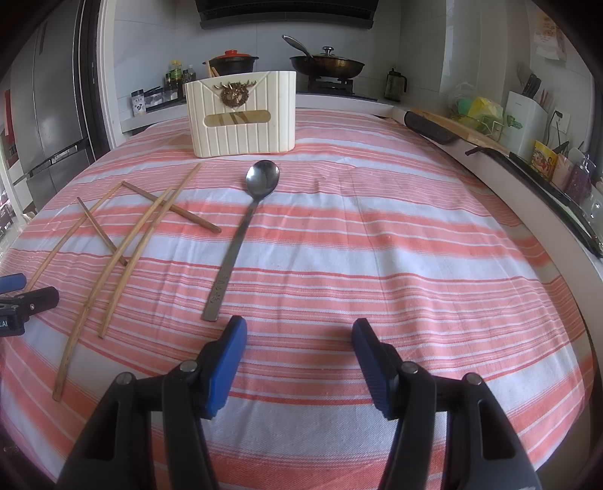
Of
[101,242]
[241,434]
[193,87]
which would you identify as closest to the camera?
[241,434]

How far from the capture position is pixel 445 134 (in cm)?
37.5

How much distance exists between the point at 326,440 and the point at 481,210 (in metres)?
0.319

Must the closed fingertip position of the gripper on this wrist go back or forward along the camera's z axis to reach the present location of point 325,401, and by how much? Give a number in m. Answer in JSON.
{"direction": "back", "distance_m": 0.034}

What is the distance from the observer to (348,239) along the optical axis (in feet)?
0.592

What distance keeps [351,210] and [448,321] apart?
132 millimetres

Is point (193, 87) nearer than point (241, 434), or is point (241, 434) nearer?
point (241, 434)

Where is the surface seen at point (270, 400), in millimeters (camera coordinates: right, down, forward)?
(-13, 65, 94)

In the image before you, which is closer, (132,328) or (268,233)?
(132,328)

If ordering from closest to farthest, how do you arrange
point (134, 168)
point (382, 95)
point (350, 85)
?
point (134, 168), point (350, 85), point (382, 95)

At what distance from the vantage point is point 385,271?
0.157 metres

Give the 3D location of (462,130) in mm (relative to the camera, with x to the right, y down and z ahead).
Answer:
(341, -269, 332)

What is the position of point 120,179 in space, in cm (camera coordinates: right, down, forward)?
(-28.7, -13.2, 27.8)

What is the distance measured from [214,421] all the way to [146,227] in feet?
0.589

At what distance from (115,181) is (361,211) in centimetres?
37.2

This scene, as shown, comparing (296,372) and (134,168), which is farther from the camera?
(134,168)

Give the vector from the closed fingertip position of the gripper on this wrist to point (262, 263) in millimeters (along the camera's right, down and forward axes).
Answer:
(-25, -35, 30)

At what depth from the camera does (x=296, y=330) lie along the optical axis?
0.124 meters

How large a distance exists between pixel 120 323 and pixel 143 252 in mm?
67

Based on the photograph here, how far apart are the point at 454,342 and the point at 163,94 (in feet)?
4.007

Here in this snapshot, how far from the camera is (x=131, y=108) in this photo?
625 mm

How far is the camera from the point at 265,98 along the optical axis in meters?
0.256

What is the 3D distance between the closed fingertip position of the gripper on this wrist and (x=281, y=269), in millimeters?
43

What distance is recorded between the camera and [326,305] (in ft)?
0.446

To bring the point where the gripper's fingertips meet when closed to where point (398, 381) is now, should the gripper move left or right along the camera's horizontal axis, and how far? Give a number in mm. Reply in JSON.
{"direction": "right", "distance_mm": 34}

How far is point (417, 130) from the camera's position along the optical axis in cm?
49.7

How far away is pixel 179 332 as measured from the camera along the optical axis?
0.384 ft
